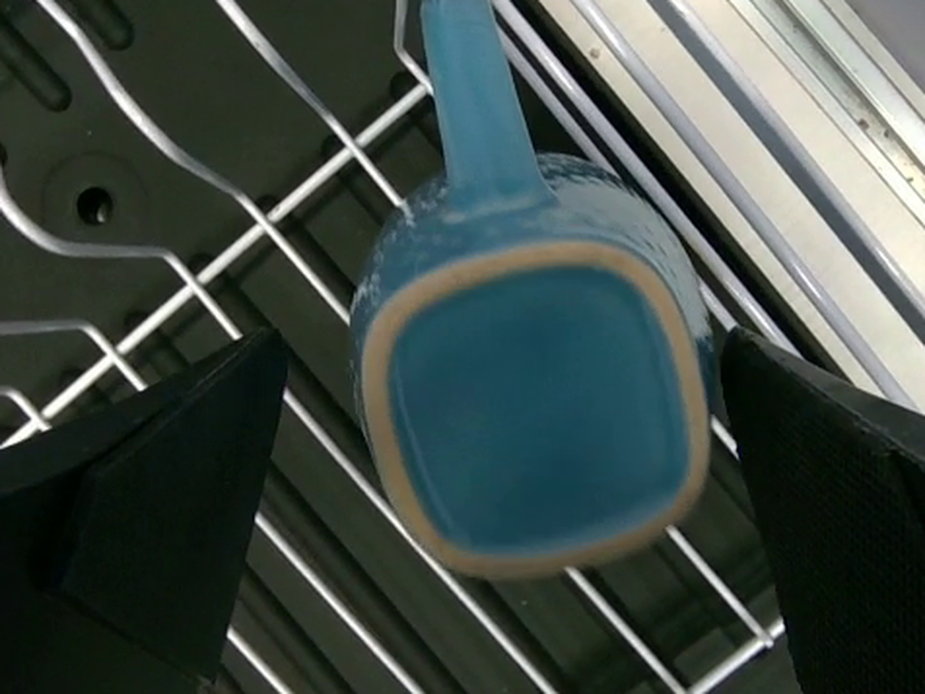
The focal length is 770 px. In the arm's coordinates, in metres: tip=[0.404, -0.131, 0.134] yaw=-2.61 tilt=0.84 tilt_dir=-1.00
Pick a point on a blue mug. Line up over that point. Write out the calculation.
Blue mug: at (535, 354)
Where the gripper would land: (498, 331)
Offset right in the image ≈ 0.008 m
Offset up in the image ≈ 0.002 m
Image right, in the arm's axes = (cos(yaw), sin(yaw)) = (cos(-2.61), sin(-2.61)) = (-0.862, -0.507)
Image up, in the arm's axes = (-sin(yaw), cos(yaw)) = (0.507, -0.862)
Move = offset right * image right + offset up * image up = 0.008 * (-0.862, -0.507) + 0.002 * (0.507, -0.862) = (-0.006, -0.006) m
New position = tip + move = (0.404, -0.131) + (-0.006, -0.006) = (0.398, -0.137) m
Length of the move = sqrt((-0.006)^2 + (-0.006)^2) = 0.008 m
Lined up before moving (within 0.02 m)? 0.008 < 0.02, so yes
